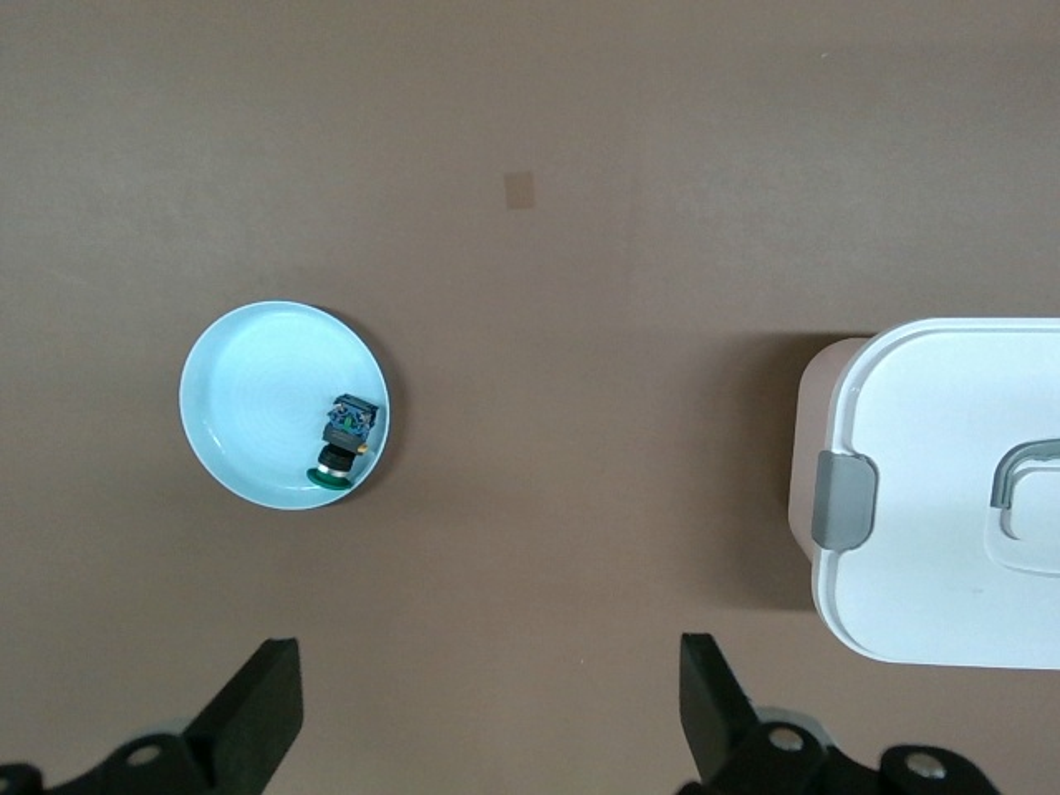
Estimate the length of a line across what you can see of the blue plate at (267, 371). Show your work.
Physical size ≈ 18.4 cm
Edges: (284, 302), (284, 509)
Size in the image = 509 − 302 = 207 px
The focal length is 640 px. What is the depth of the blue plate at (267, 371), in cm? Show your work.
Depth = focal length × physical size / size in the image = 640 × 18.4 / 207 = 56.9 cm
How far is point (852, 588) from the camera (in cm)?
43.0
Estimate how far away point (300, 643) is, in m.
0.622
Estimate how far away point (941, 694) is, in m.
0.606
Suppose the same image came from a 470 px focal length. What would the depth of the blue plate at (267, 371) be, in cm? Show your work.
Depth = focal length × physical size / size in the image = 470 × 18.4 / 207 = 41.8 cm
